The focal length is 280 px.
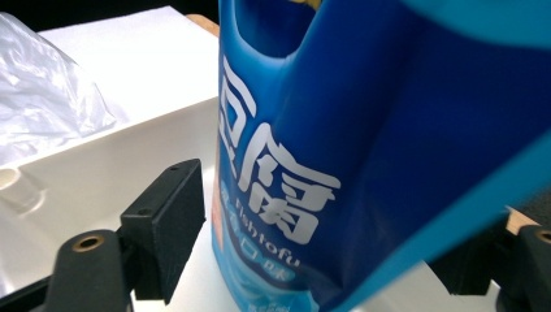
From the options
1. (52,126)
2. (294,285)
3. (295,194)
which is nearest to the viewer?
(295,194)

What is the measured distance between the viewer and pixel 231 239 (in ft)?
0.412

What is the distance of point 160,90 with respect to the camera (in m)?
0.371

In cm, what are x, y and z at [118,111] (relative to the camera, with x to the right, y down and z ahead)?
(-18.6, -5.3, 33.5)

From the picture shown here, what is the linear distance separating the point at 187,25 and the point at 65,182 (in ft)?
1.348

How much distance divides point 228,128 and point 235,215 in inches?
1.25

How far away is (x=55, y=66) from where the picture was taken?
0.260 meters

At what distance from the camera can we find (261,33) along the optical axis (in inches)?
3.50

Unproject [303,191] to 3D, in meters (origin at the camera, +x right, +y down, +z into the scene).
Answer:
(0.009, 0.011, 0.087)

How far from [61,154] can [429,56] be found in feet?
0.690

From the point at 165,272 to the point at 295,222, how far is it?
0.043 m

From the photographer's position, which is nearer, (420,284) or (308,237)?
(308,237)

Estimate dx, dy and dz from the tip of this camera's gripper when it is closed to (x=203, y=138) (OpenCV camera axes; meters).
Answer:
(-0.072, -0.022, 0.139)

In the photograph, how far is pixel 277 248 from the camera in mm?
89

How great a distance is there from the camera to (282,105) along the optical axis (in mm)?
67

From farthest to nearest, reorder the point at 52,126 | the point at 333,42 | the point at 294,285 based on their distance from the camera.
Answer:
the point at 52,126
the point at 294,285
the point at 333,42

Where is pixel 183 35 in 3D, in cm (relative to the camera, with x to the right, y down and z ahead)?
(-15.6, -20.6, 48.2)

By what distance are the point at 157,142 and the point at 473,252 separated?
0.695 ft

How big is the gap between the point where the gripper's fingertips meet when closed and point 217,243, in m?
0.111

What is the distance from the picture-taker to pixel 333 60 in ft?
0.211

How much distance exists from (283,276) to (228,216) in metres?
0.034

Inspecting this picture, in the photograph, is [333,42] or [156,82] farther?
[156,82]

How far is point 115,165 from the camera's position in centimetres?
21.0

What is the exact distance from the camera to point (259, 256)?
106 mm

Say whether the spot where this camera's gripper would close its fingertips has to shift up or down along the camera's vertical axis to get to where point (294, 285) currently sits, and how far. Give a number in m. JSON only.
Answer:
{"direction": "down", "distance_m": 0.048}

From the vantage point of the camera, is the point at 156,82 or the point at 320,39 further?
the point at 156,82

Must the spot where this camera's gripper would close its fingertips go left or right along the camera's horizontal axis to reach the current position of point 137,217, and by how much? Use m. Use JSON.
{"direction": "left", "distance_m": 0.042}
